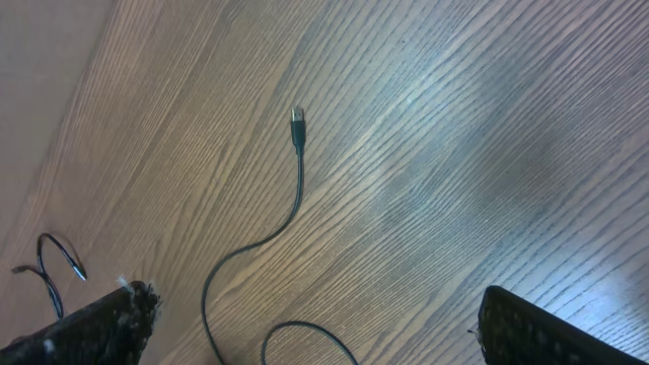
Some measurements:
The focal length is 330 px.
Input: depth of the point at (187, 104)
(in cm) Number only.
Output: 41.8
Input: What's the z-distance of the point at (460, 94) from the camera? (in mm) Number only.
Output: 301
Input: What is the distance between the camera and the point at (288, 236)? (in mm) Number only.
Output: 388
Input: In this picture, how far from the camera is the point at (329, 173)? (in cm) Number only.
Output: 35.9
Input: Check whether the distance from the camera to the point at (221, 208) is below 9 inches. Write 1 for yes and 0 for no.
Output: 0
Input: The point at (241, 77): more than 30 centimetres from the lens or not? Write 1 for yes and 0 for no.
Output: 1
